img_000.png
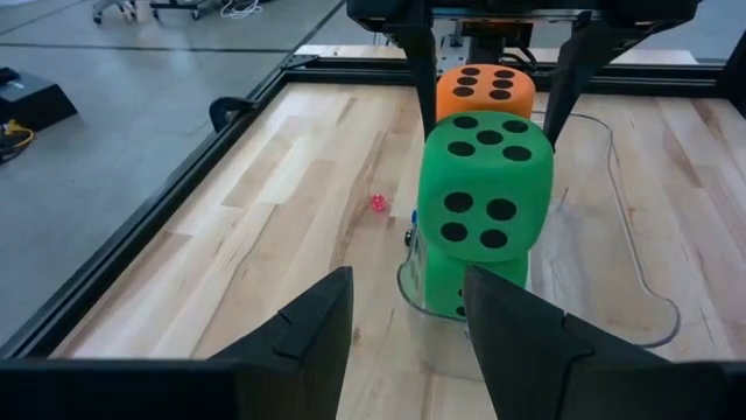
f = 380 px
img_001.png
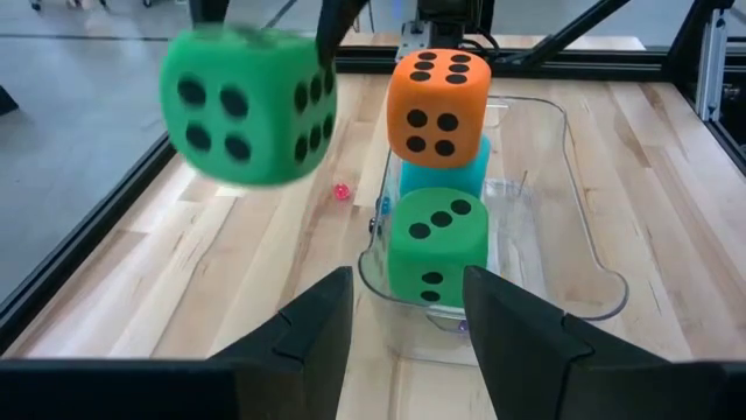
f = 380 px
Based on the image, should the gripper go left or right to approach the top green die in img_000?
Right.
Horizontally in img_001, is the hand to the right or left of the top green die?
Right.
